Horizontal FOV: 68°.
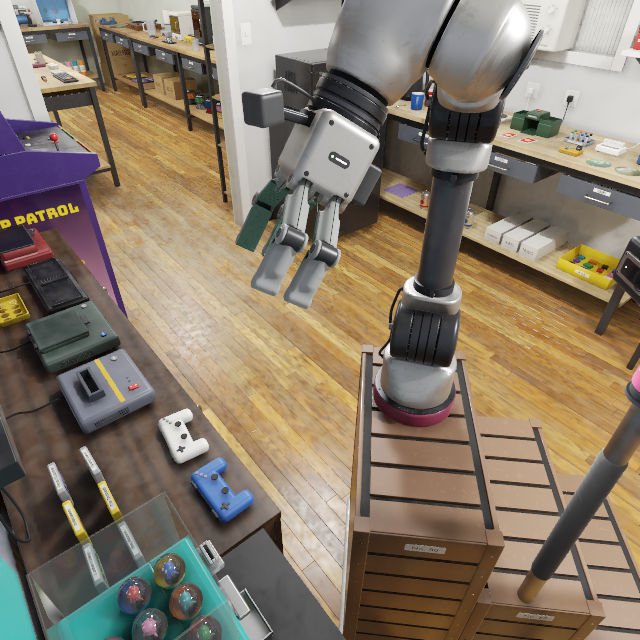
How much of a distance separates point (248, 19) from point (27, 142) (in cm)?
148.0

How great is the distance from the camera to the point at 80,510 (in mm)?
1019

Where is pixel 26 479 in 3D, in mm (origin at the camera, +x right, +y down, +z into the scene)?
(-670, 364, 1077)

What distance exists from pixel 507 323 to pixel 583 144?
1021mm

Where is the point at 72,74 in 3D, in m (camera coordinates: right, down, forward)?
(-2.015, -1.999, 3.838)

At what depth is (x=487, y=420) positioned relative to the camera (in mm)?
1314

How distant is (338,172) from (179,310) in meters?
2.505

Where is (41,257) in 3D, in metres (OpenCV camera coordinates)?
(-1.063, -0.238, 1.798)

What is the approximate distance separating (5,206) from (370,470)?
185.8 cm

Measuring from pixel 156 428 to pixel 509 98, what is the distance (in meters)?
2.955

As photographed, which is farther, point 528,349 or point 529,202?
point 529,202

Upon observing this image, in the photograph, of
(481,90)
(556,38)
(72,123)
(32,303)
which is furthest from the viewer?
(72,123)

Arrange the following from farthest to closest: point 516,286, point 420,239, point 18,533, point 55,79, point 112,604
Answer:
point 55,79
point 420,239
point 516,286
point 18,533
point 112,604

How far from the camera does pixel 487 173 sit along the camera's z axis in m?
3.329

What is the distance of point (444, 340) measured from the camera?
88.6cm

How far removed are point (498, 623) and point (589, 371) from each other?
5.650 ft

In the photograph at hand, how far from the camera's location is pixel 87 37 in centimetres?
642.1

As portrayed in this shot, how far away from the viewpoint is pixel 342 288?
2.929 m

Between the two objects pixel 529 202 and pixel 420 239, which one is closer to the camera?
pixel 529 202

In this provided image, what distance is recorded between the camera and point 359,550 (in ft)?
2.828

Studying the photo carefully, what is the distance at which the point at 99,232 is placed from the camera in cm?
221.0

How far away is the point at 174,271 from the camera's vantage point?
3.070 meters

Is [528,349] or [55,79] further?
[55,79]
